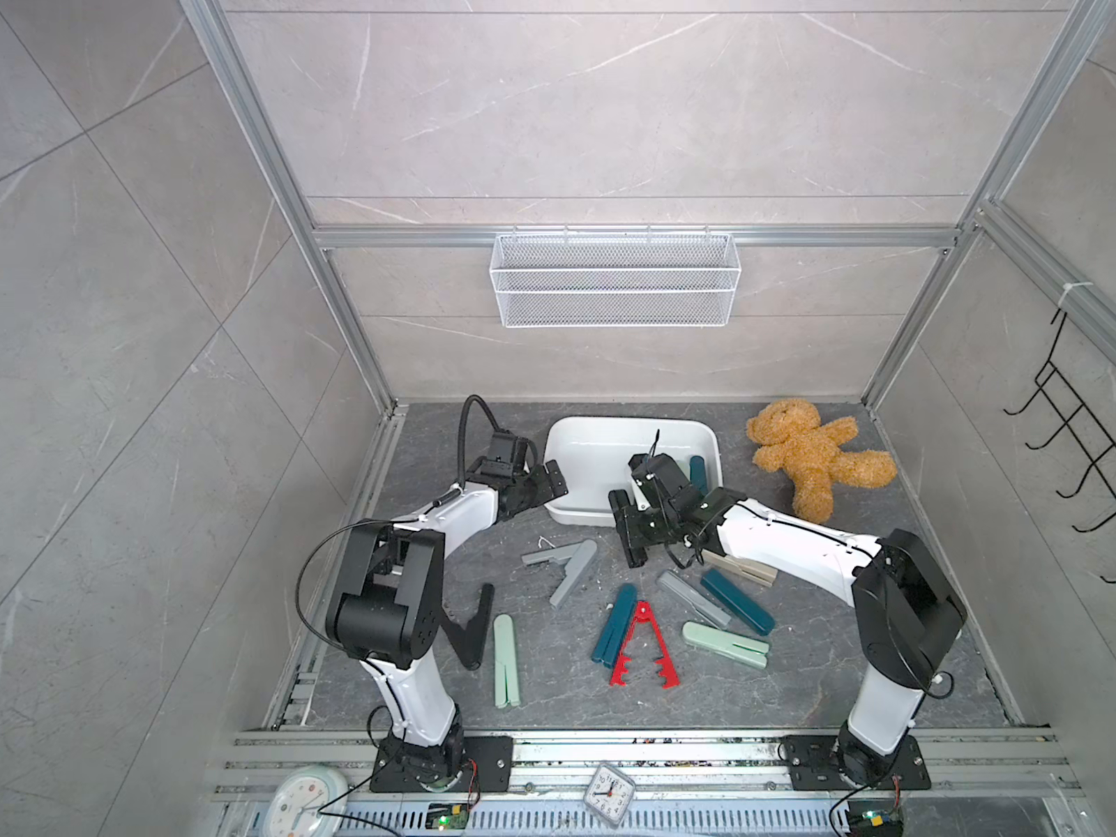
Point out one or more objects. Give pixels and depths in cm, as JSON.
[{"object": "grey closed pliers", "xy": [704, 605], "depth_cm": 87.4}, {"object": "grey open pliers", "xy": [576, 557], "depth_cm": 94.8}, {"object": "teal closed pliers", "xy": [609, 647], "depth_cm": 84.2}, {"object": "red open pliers", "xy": [643, 612], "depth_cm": 87.6}]
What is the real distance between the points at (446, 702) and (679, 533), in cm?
36.7
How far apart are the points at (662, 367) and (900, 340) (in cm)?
52.5
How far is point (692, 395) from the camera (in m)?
1.27
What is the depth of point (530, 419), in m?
1.20
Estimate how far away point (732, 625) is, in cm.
88.7
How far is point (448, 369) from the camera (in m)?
1.20
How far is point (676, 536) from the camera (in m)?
0.68
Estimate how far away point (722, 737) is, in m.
0.78
